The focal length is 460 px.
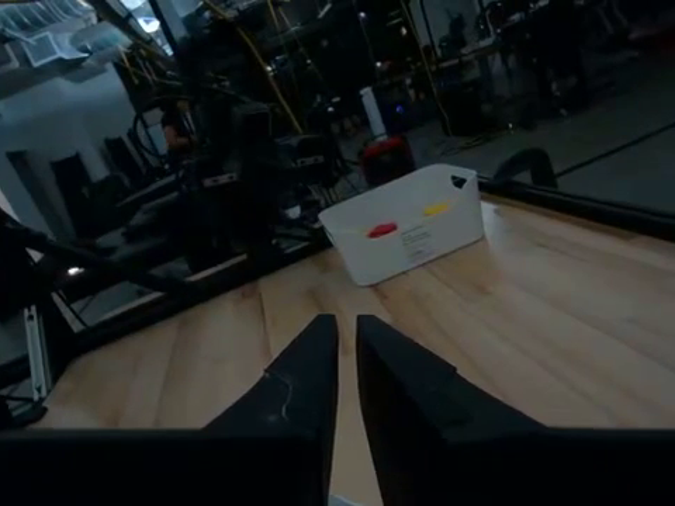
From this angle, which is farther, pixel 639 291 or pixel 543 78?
pixel 543 78

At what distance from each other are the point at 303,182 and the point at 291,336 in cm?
21.7

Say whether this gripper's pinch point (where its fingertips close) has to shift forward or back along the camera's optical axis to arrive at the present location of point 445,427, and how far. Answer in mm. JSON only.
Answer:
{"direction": "back", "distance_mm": 49}

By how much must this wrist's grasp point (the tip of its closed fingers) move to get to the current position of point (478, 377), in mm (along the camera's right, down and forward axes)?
(104, 76, 247)

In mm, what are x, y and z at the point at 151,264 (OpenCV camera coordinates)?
(-446, 29, 1062)

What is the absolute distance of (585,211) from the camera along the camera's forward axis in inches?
21.07

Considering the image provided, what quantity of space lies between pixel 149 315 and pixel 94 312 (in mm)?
202

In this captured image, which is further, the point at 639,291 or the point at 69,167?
the point at 69,167

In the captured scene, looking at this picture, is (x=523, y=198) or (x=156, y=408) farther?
(x=523, y=198)

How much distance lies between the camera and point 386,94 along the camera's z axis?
5196 millimetres

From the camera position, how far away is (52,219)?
490.5cm

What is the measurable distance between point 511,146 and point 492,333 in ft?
13.455

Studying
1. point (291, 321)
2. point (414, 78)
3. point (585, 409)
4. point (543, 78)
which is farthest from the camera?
point (414, 78)

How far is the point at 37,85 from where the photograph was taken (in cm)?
467.4

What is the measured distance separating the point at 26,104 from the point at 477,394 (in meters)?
5.928

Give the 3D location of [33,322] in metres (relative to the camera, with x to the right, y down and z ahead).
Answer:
(-0.471, 0.108, 0.671)

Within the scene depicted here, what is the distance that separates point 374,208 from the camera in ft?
2.203

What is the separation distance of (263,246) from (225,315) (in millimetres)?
155

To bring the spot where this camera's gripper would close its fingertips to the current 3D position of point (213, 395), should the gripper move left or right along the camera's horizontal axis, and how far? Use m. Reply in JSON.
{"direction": "left", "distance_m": 0.132}

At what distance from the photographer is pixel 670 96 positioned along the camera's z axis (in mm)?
3776

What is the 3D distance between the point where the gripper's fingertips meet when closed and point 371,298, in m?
0.433

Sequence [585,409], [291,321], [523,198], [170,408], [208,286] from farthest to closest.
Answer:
[208,286] → [523,198] → [291,321] → [170,408] → [585,409]

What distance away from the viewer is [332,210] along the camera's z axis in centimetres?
66.4

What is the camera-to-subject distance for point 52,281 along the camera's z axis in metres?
0.701

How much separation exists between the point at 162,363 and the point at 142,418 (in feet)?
0.389

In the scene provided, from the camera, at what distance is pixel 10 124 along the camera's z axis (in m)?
4.639

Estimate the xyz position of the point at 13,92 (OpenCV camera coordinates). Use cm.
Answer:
(-345.6, -171.7, 460.6)
